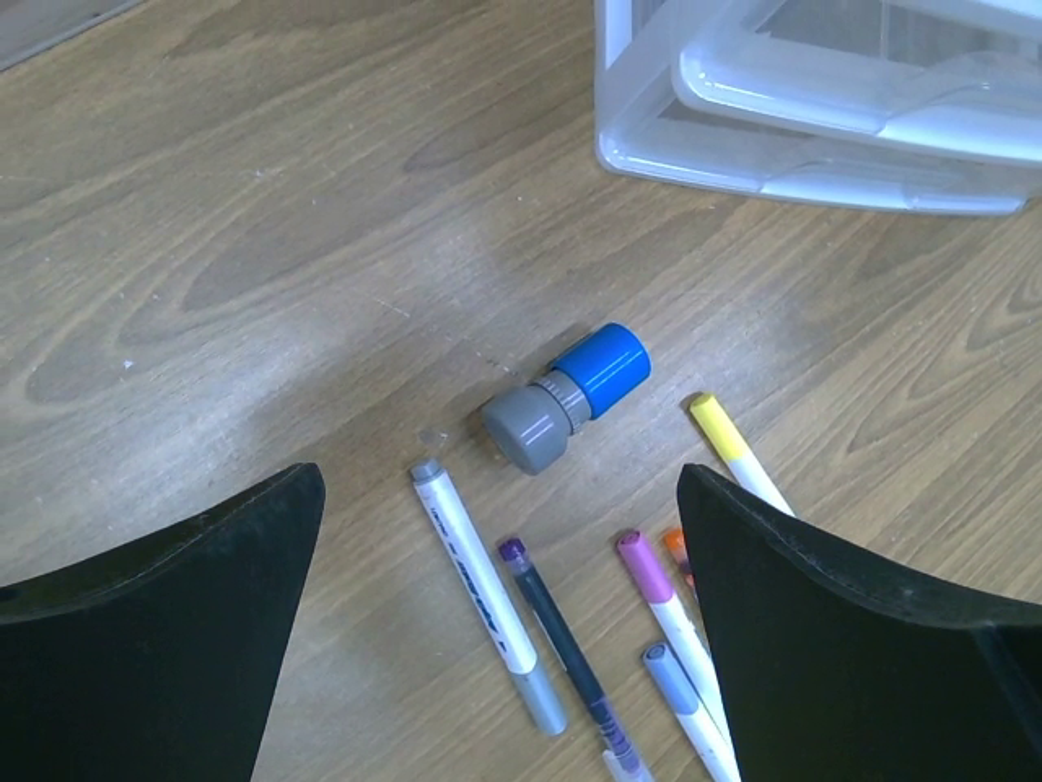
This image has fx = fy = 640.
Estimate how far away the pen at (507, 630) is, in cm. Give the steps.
Actual span: about 12.2 cm
Edges: (422, 463), (559, 731)
Span in the image = sqrt((559 - 422)^2 + (731 - 463)^2) = 301 px
Depth = focal length * actual span / span in the image = 640 * 12.2 / 301 = 25.9 cm
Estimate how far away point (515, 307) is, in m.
0.259
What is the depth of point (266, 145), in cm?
23.2
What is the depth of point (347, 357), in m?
0.241
